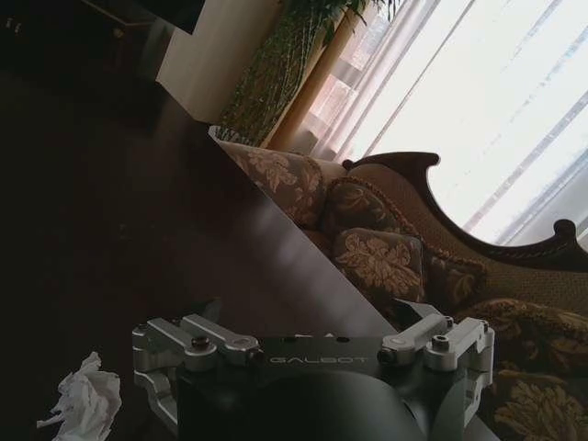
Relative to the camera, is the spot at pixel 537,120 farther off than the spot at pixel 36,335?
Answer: yes
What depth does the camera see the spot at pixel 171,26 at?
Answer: ~7.1 ft
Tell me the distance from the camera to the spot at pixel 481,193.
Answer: ~6.3 ft
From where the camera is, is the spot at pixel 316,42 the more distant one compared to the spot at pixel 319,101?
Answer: no
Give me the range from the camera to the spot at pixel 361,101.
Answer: ~7.7 ft
